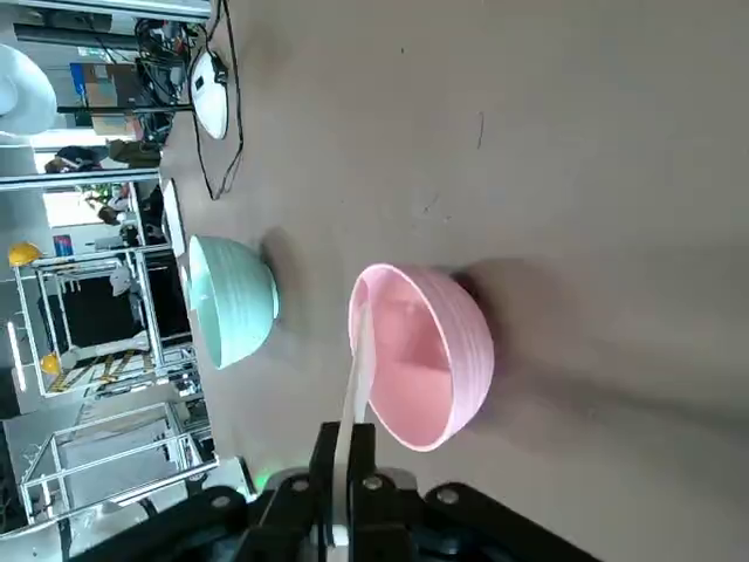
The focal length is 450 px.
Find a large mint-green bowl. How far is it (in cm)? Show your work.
Location: (232, 286)
Edge pixels: (234, 241), (234, 362)
Size in pixels = 362 - 241 = 121 px
Physical size: about 16.8 cm
Distance = focal length * physical size / size in pixels = 450 * 16.8 / 121 = 62.5 cm
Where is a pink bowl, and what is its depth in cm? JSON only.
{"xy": [423, 383], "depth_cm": 32.2}
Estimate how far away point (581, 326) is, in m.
0.229
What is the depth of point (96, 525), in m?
1.025
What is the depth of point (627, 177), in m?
0.196
